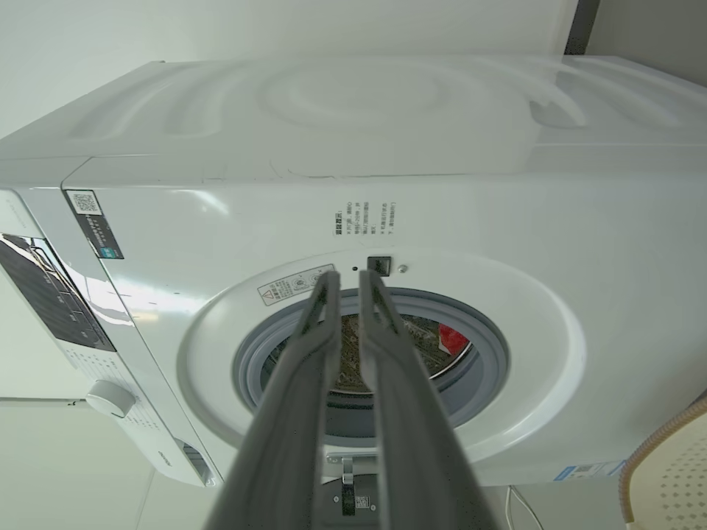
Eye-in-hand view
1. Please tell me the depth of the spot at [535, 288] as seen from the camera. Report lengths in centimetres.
Maybe 35 centimetres.
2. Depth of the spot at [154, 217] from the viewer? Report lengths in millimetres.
Somewhere near 278 millimetres.
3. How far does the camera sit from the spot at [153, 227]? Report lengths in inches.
About 11 inches from the camera.
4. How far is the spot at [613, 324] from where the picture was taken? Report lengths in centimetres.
39 centimetres from the camera.
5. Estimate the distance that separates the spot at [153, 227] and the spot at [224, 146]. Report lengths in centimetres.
About 10 centimetres.
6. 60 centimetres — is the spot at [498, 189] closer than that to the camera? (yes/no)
Yes.
